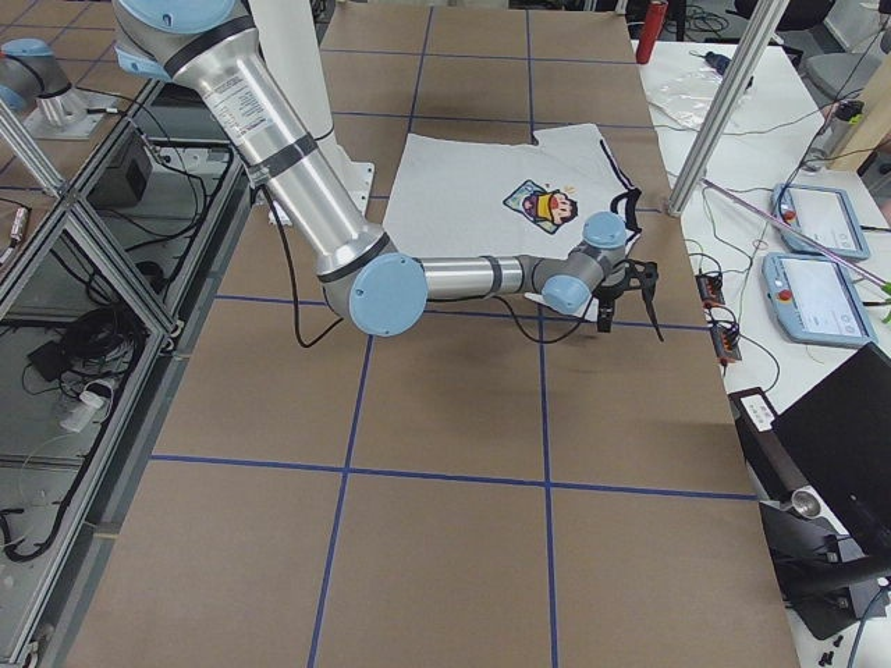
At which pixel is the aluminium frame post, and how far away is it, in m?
(730, 99), 1.140 m
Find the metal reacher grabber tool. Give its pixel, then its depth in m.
(766, 215), 1.558 m
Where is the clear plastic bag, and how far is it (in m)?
(688, 96), 1.971 m
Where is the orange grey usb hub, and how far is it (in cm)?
(710, 288), 137.9 cm
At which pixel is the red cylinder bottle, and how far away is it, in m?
(653, 22), 1.982 m
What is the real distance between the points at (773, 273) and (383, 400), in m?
1.119
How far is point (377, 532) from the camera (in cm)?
95.6
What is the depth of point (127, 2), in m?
0.509
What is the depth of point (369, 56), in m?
1.939
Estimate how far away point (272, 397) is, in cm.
111.7
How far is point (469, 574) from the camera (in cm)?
91.4
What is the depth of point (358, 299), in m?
0.672
